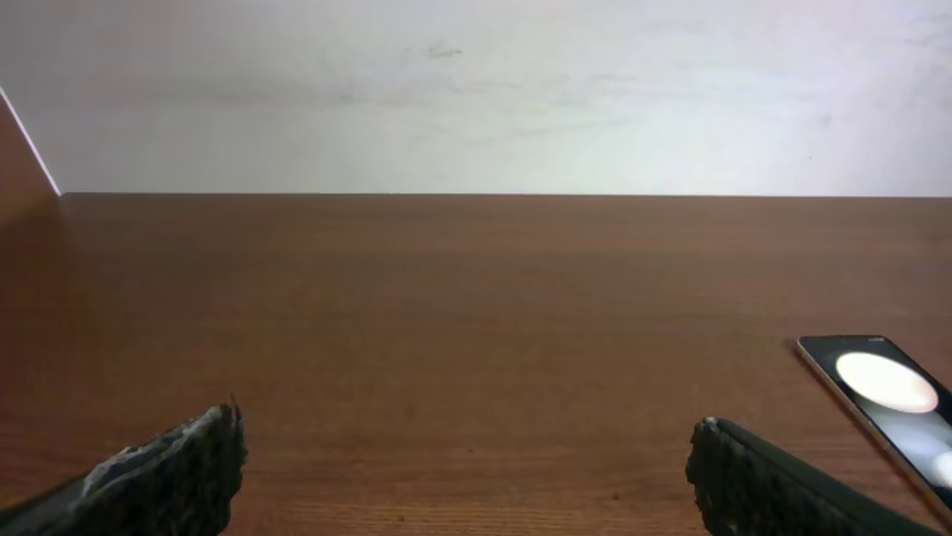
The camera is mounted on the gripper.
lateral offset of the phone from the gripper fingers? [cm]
right by 27.8
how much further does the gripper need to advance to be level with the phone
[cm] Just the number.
18.2
